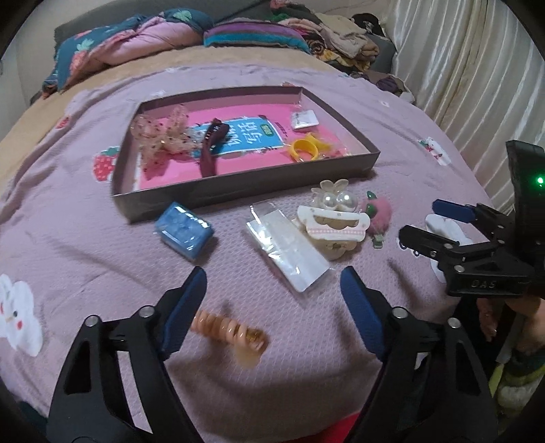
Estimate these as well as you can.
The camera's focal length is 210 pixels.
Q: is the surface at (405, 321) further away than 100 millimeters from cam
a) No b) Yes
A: a)
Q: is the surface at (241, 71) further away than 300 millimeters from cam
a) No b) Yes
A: b)
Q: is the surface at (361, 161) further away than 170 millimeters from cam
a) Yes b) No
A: a)
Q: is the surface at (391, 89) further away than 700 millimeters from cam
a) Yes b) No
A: a)
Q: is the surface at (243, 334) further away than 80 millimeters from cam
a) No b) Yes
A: b)
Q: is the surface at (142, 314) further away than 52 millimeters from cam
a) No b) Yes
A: b)
